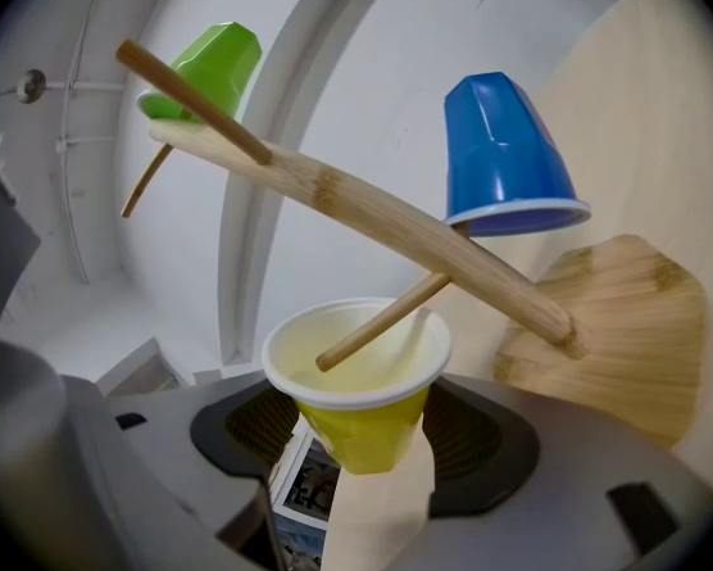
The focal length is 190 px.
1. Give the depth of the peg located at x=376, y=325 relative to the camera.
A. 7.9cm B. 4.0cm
A
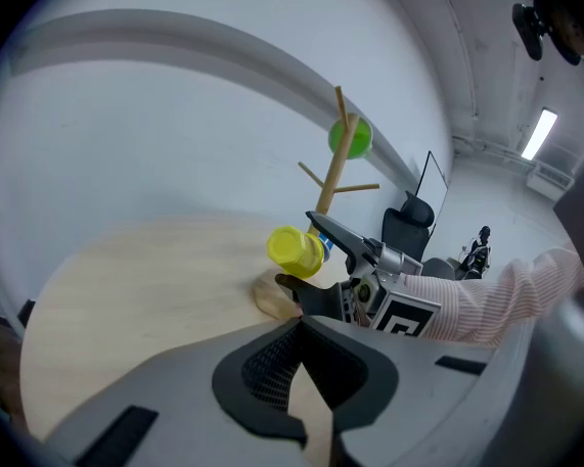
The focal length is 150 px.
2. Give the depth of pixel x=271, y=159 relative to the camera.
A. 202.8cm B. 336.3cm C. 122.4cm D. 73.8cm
D
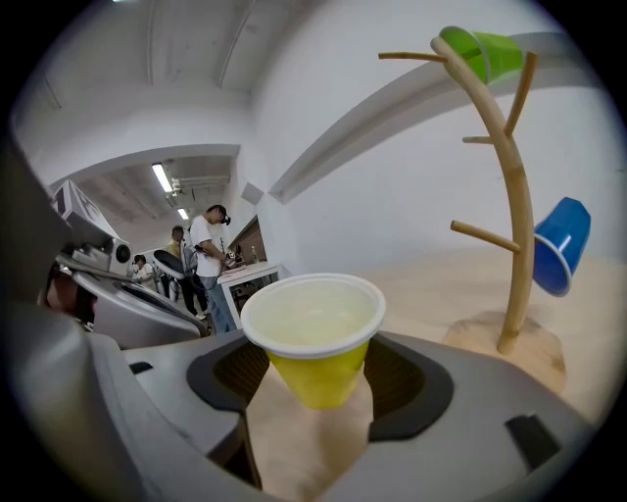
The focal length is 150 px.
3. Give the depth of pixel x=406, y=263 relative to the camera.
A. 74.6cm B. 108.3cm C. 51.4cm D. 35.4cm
C
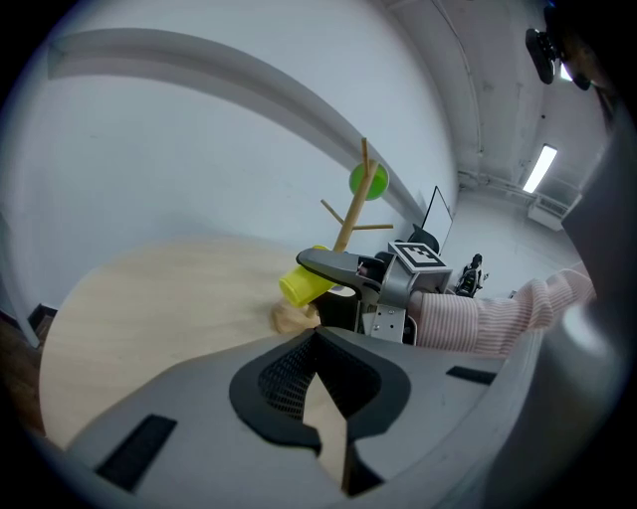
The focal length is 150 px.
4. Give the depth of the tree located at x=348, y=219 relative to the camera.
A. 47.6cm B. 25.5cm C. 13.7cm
B
